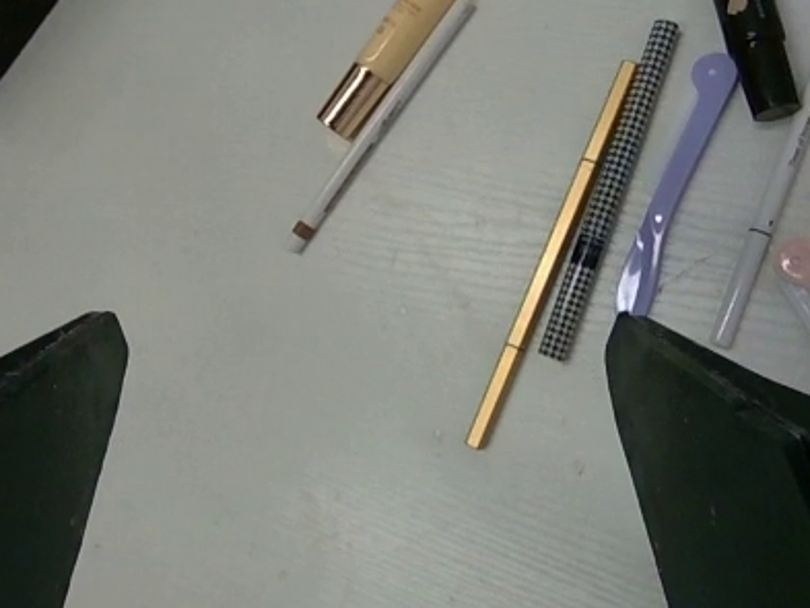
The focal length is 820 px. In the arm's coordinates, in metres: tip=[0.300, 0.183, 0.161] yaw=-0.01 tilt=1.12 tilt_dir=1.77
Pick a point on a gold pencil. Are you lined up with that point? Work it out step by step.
Gold pencil: at (524, 324)
Going straight down, the gripper lands at: (551, 364)
Offset right in the image ≈ -0.008 m
Offset up in the image ≈ 0.014 m
Image right, in the arm's axes = (cos(yaw), sin(yaw)) = (cos(-0.01), sin(-0.01)) = (1.000, -0.010)
Image up, in the arm's axes = (-sin(yaw), cos(yaw)) = (0.010, 1.000)
Move = offset right · image right + offset up · image up = -0.008 · (1.000, -0.010) + 0.014 · (0.010, 1.000) = (-0.008, 0.014) m
New position = tip + move = (0.300, 0.183) + (-0.008, 0.014) = (0.292, 0.197) m
Distance to move = √((-0.008)² + 0.014²) = 0.016 m
Lined up (within 0.02 m)? 0.016 < 0.02, so yes
